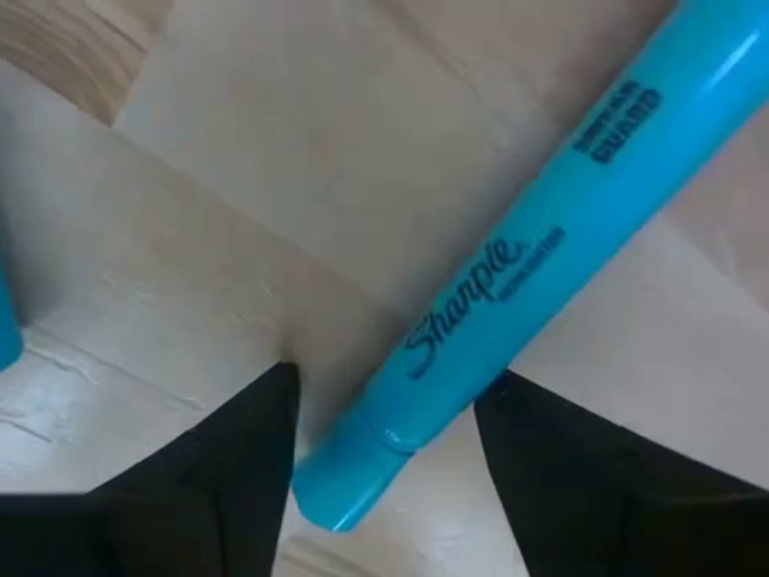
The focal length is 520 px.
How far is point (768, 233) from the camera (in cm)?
9.4
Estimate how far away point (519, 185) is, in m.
0.09
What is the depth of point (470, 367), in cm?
8.5
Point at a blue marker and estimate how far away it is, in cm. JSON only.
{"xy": [734, 45], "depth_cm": 6.5}
